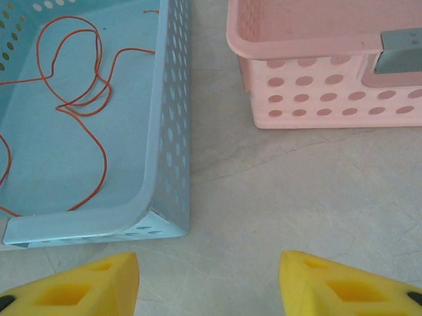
Farther one, pixel (230, 92) or the table located at (276, 189)? Reply in plain English. Answer: That would be pixel (230, 92).
What is the depth separation between pixel (26, 228) and pixel (406, 133), the farther of the two? A rough figure will do. Reply in plain English. Answer: The gap is 73 mm.
In this picture, how far from the camera is pixel (116, 83)? A rough figure will do. Reply in plain English. Answer: 252 mm, roughly.
